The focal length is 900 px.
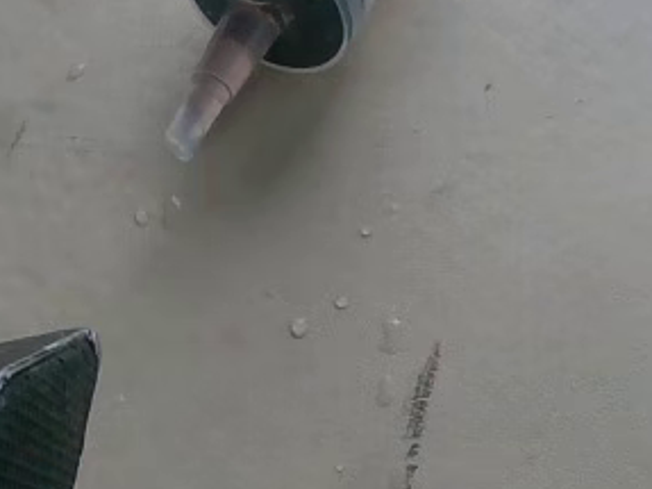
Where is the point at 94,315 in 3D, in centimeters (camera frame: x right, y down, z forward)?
(-4.4, 1.4, 17.0)

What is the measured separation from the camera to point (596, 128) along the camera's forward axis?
0.181 meters

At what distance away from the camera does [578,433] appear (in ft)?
0.509

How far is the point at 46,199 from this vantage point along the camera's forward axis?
0.595 ft

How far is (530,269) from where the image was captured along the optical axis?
0.169 meters

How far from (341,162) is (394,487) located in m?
0.065

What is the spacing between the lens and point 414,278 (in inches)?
6.70

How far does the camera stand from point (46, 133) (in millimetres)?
188

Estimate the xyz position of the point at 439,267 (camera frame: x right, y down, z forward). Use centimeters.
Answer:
(2.1, 0.5, 17.1)

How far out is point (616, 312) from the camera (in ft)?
0.539

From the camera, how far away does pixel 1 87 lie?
7.65 inches

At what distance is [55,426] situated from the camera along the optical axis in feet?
0.286

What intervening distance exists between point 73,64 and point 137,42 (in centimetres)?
1.4

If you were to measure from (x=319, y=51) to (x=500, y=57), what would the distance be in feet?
0.122

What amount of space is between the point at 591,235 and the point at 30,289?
108mm

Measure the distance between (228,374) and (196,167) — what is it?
0.144 ft

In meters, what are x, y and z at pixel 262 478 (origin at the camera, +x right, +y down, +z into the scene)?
(-0.011, 0.042, 0.156)

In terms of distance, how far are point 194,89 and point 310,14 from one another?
1.11 inches
